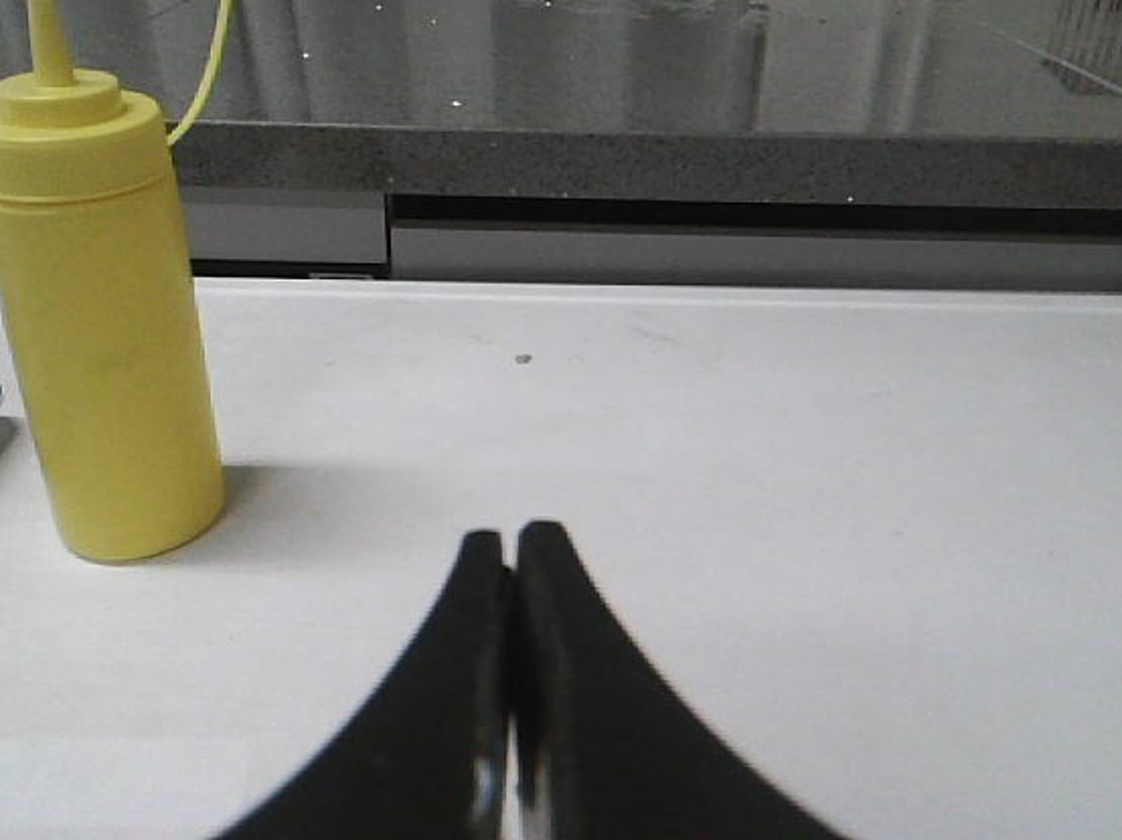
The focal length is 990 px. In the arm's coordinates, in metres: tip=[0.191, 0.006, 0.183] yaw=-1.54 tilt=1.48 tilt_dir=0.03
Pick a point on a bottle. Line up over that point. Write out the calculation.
Bottle: pixel (96, 332)
Spot straight below the gripper: below the image
Offset right in the image ≈ -0.143 m
Offset up in the image ≈ 0.204 m
Image right, in the arm's axes = (cos(yaw), sin(yaw)) = (cos(-1.54), sin(-1.54)) = (0.031, -1.000)
Image up, in the arm's axes = (-sin(yaw), cos(yaw)) = (1.000, 0.031)
Move = offset right × image right + offset up × image up = -0.143 × (0.031, -1.000) + 0.204 × (1.000, 0.031) = (0.200, 0.149) m
New position = tip + move = (0.191, 0.006) + (0.200, 0.149) = (0.391, 0.155) m
Distance to move = √(0.200² + 0.149²) = 0.249 m
Lined up already (within 0.02 m)? 0.249 ≥ 0.02, so no
